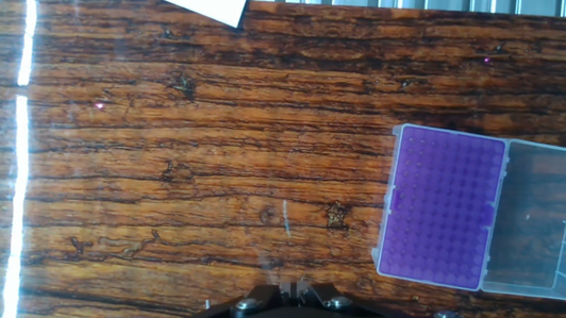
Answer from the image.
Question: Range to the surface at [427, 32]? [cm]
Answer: The camera is 41.2 cm from the surface at [427, 32].

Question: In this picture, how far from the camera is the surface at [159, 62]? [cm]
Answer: Its depth is about 42.6 cm.

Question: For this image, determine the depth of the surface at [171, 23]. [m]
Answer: 0.423 m from the camera.

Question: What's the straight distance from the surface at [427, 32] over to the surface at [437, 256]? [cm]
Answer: About 19.1 cm apart.

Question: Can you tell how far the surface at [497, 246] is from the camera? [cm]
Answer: About 41.7 cm from the camera.

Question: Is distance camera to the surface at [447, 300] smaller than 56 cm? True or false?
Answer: True

